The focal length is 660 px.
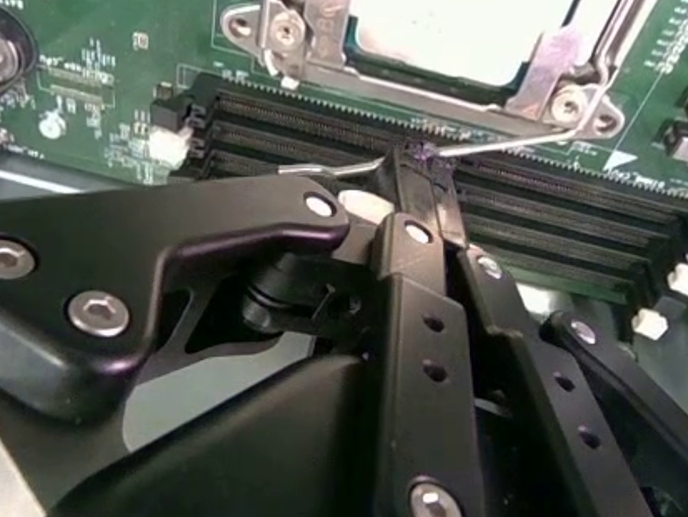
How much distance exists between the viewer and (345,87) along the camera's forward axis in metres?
0.164

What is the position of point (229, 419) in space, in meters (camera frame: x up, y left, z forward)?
(-0.018, 0.013, 0.074)

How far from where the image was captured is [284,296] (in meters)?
0.111

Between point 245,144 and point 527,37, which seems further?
point 245,144

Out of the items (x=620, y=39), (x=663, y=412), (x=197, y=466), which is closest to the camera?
(x=197, y=466)

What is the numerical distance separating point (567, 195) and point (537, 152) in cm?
1.6

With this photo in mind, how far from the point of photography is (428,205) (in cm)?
13.8

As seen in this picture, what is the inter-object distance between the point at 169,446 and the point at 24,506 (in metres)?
0.014

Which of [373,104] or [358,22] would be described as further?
[373,104]

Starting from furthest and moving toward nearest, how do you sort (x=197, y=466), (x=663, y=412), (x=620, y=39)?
(x=620, y=39), (x=663, y=412), (x=197, y=466)

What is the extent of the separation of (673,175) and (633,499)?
0.118 meters

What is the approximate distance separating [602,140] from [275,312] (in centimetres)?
10.4

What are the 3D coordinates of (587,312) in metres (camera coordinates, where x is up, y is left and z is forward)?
(-0.017, -0.079, 0.211)

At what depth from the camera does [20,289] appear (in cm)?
7.2

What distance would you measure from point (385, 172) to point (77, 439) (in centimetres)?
9.3

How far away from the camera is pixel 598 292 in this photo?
20.3cm

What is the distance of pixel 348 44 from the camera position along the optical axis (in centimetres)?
15.2

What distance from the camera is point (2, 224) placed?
79mm

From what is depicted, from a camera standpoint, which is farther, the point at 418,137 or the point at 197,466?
the point at 418,137

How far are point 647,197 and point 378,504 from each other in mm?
141

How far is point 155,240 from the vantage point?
0.290 feet

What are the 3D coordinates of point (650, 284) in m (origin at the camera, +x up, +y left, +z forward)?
(-0.007, -0.087, 0.185)

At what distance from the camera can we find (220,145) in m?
0.179
